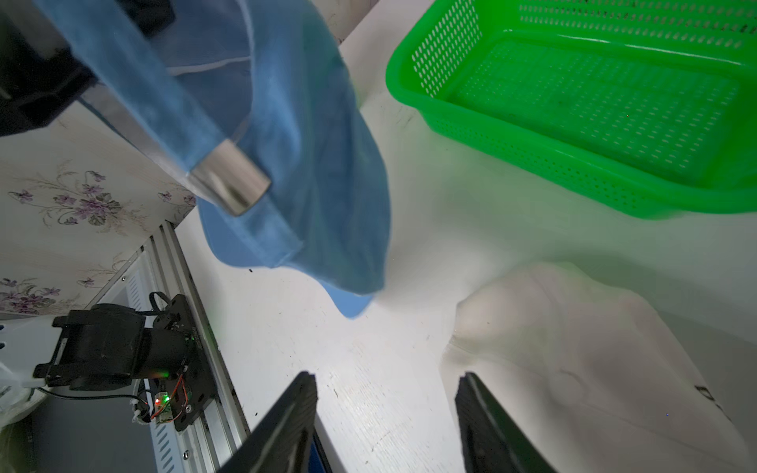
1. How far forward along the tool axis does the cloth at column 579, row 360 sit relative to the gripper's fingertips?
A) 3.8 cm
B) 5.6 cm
A) 3.8 cm
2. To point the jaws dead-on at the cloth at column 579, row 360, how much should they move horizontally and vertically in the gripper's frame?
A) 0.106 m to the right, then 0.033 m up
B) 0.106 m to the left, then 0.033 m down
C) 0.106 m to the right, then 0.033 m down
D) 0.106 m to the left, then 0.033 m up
C) 0.106 m to the right, then 0.033 m down
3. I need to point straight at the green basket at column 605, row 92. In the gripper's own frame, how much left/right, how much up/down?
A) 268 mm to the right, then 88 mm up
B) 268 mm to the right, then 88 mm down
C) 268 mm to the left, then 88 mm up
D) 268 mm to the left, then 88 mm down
A) 268 mm to the right, then 88 mm up
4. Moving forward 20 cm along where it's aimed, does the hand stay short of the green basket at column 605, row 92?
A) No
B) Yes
B) Yes
